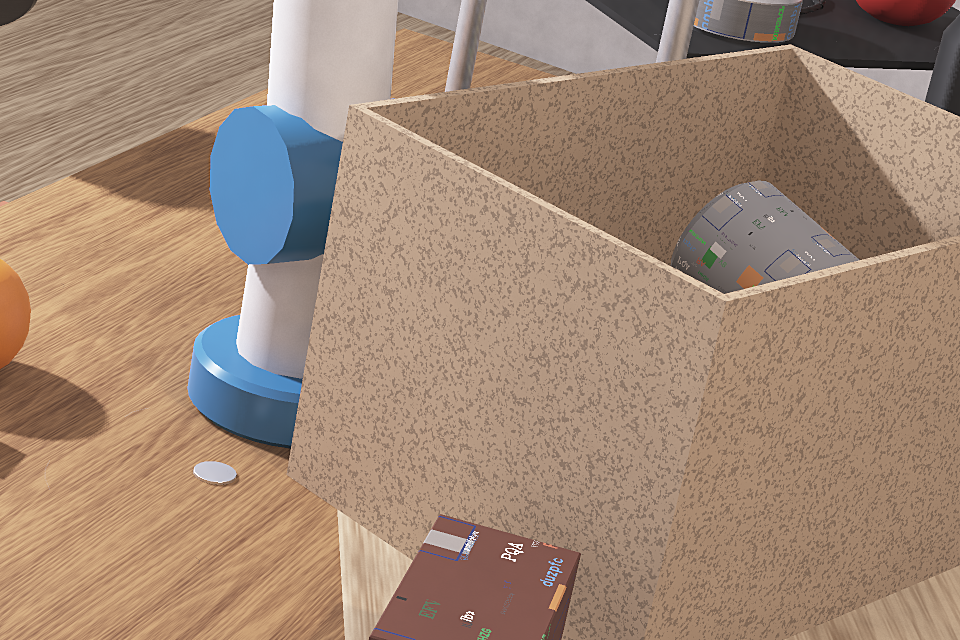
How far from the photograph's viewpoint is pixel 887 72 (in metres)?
4.67

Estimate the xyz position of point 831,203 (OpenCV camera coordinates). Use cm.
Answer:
(22.1, -7.3, 150.3)

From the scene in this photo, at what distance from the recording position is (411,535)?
126.8 cm

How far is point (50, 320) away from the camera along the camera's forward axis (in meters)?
1.46

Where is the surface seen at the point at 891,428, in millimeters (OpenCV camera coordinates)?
(216, 57, 1255)

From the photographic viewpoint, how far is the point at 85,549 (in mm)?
1220

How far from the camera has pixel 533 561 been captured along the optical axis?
44.42 inches

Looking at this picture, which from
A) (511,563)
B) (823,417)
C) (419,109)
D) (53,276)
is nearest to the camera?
(511,563)

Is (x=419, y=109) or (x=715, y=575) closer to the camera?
(x=715, y=575)

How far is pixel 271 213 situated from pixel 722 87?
1.040 feet

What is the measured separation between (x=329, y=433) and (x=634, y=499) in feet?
0.72

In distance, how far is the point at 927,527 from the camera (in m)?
1.33

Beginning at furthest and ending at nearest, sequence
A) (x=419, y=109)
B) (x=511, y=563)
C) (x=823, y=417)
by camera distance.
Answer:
(x=419, y=109), (x=823, y=417), (x=511, y=563)

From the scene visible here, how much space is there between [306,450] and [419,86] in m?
0.75

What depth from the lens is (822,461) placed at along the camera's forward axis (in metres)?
1.22

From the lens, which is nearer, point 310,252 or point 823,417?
point 823,417

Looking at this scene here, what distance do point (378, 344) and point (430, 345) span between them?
0.130 feet

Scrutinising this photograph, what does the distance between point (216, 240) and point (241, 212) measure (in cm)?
29.0

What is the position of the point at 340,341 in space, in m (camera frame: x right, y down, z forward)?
(-0.075, 0.012, 1.283)

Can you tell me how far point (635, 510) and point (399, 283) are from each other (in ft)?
0.61

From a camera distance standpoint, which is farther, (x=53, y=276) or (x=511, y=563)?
(x=53, y=276)

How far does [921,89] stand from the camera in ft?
15.24

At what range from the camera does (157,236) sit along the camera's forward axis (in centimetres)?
161.2
